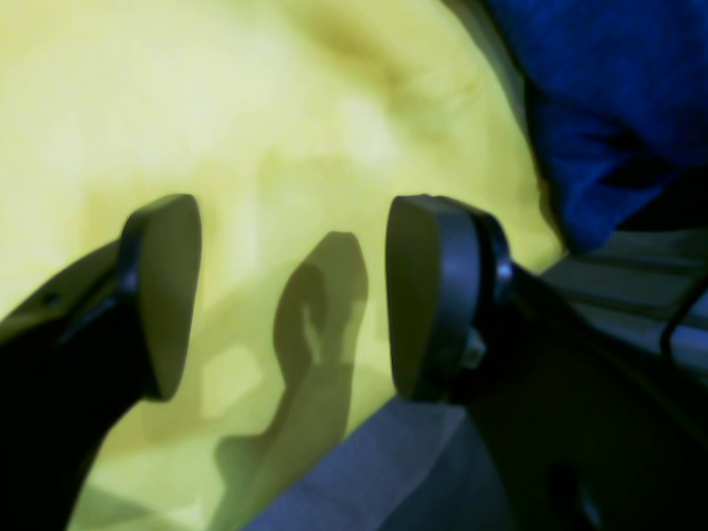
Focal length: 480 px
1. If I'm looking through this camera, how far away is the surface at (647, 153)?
18.3 cm
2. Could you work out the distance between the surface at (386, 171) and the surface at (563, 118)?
7.0 cm
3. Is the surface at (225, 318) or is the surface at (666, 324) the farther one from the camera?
The surface at (666, 324)
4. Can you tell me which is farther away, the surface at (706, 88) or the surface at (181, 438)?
The surface at (706, 88)
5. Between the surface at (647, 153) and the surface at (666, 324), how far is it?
8.1 cm
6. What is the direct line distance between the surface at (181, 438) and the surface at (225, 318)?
3.4 cm
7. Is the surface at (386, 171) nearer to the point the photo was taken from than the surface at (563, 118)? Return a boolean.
True
